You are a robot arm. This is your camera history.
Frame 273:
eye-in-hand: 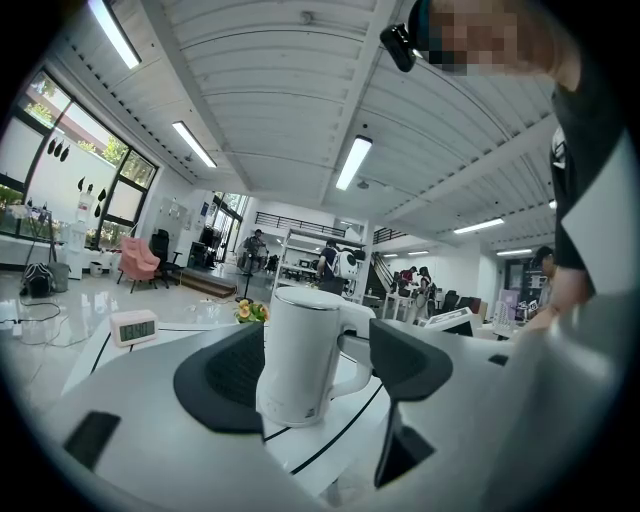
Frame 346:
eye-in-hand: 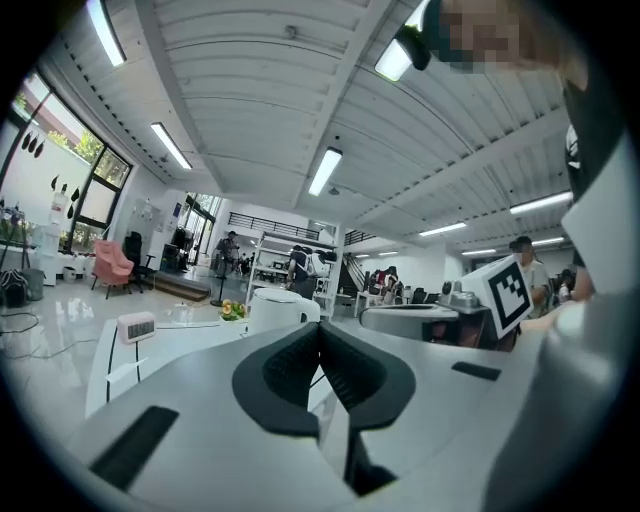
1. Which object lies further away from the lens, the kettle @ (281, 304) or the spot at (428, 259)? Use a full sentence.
Of the pair the kettle @ (281, 304) and the spot at (428, 259), the one farther out is the spot at (428, 259).
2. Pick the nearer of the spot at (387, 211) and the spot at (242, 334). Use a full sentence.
From the camera's viewpoint, the closer of the spot at (387, 211) and the spot at (242, 334) is the spot at (242, 334).
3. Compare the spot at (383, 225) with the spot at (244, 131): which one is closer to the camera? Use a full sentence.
Depth-wise, of the spot at (383, 225) and the spot at (244, 131), the nearer is the spot at (244, 131).
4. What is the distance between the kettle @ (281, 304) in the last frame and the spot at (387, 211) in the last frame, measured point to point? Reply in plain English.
Straight-line distance, the kettle @ (281, 304) in the last frame to the spot at (387, 211) in the last frame: 3.41 meters.
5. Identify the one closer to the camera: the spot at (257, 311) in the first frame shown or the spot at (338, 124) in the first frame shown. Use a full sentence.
Of the two, the spot at (257, 311) in the first frame shown and the spot at (338, 124) in the first frame shown, the one nearest the camera is the spot at (257, 311) in the first frame shown.
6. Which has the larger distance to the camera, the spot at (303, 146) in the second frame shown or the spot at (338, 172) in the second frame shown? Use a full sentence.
Measured from the camera, the farther of the spot at (303, 146) in the second frame shown and the spot at (338, 172) in the second frame shown is the spot at (338, 172) in the second frame shown.
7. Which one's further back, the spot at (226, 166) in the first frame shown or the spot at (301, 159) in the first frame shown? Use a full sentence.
Comparing the spot at (226, 166) in the first frame shown with the spot at (301, 159) in the first frame shown, the object at greater depth is the spot at (226, 166) in the first frame shown.
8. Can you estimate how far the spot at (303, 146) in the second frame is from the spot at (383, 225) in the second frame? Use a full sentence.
The actual distance between the spot at (383, 225) in the second frame and the spot at (303, 146) in the second frame is close to 3.29 meters.
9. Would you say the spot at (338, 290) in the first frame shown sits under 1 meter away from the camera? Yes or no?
No.
